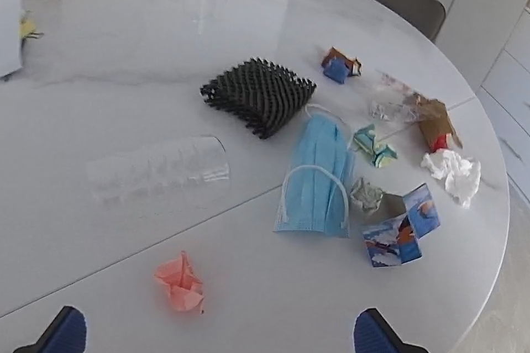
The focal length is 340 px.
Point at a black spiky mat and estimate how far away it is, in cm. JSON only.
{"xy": [259, 95], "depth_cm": 37.8}
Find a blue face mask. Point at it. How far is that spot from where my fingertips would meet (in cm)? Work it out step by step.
Where the fingertips would meet: pixel (218, 311), depth ≈ 13.1 cm
Blue face mask: pixel (317, 178), depth ≈ 31.2 cm
Forward = object depth - fingertip depth = 31.2 - 13.1 = 18.1 cm
Right of the fingertips ≈ 9.3 cm
Down from the fingertips ≈ -7.7 cm
Total distance = sqrt(forward^2 + right^2 + down^2) = sqrt(18.1^2 + 9.3^2 + (-7.7)^2) = 21.8 cm
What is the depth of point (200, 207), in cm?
32.3
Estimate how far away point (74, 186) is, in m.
0.323
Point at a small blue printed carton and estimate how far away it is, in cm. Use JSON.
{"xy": [400, 231], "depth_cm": 27.4}
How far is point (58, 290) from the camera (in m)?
0.266
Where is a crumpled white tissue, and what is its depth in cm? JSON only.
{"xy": [454, 175], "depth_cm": 37.0}
